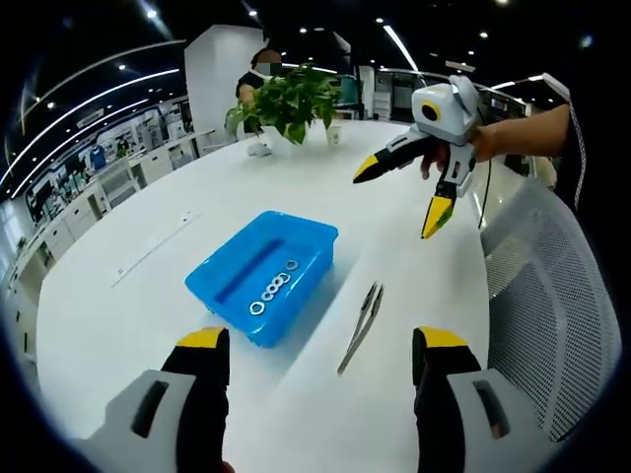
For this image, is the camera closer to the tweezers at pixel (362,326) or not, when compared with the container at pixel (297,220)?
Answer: Yes
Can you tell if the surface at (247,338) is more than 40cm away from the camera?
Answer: No
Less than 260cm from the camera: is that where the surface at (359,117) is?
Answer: Yes
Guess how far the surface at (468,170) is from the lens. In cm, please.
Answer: 19.4cm
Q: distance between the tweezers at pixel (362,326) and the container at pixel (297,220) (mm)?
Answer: 162mm
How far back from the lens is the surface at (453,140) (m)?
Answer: 0.190m
